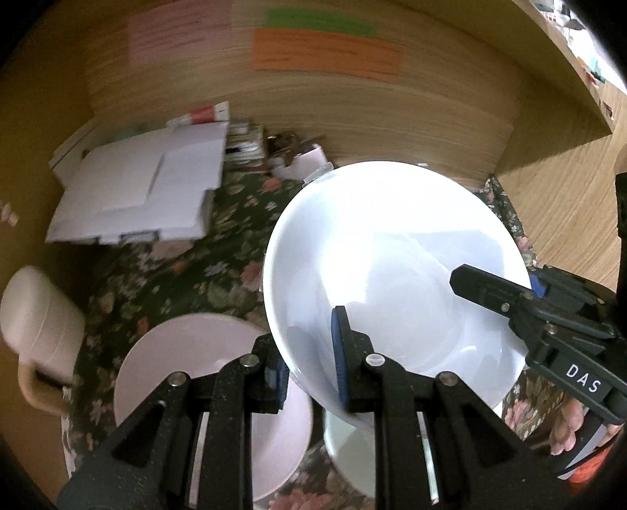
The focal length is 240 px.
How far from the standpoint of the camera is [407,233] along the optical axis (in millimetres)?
149

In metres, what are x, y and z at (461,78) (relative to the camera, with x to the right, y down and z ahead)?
(0.248, -0.291, 0.264)

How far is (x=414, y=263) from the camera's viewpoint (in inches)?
5.78

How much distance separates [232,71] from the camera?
23.6 cm

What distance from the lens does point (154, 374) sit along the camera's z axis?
0.15 metres

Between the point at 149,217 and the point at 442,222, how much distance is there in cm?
21.5

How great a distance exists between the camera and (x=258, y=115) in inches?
11.65

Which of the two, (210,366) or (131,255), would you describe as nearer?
(210,366)

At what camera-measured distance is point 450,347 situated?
4.88 inches

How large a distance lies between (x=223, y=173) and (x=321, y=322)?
0.589 feet

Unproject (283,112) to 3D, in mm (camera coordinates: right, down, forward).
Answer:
(-42, -200, 299)

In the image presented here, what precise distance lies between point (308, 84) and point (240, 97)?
95mm

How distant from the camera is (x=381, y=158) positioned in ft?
1.27

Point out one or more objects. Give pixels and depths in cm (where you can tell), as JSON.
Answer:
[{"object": "cluttered white container", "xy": [301, 156], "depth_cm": 28.6}, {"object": "pink plate", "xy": [189, 345], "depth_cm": 17.2}, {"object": "beige mug", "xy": [39, 325]}, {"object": "large white plate", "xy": [392, 243], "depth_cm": 14.9}]

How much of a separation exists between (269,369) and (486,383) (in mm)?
113

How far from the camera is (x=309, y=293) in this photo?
0.12 metres

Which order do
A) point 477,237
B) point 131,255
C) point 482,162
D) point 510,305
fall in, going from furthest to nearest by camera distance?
point 482,162, point 131,255, point 477,237, point 510,305

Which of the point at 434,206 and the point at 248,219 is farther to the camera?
the point at 248,219
